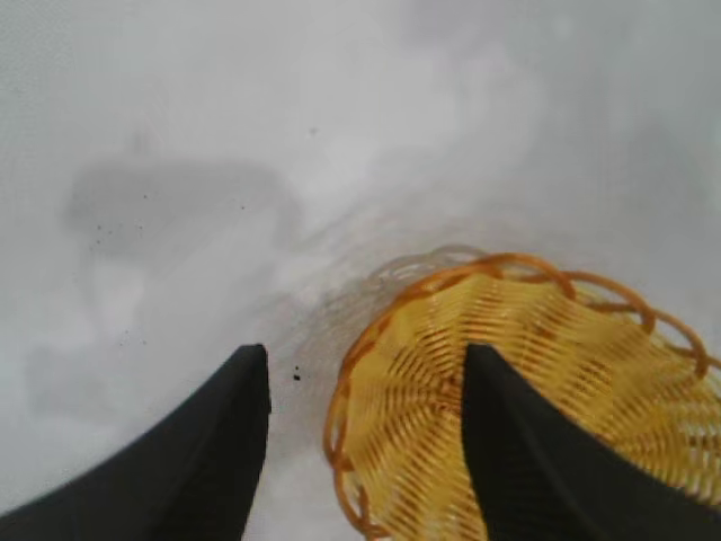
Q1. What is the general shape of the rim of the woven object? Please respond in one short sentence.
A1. The rim is rounded, with a wavy, looped edge.

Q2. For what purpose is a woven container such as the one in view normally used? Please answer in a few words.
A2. Holding or serving food items

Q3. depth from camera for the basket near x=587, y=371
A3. roughly 21.7 centimetres

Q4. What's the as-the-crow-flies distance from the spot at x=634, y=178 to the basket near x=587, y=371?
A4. roughly 8.1 centimetres

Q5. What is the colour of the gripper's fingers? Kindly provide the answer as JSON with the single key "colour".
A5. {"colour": "black"}

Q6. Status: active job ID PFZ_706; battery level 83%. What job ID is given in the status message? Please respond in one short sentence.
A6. The active job ID is PFZ_706.

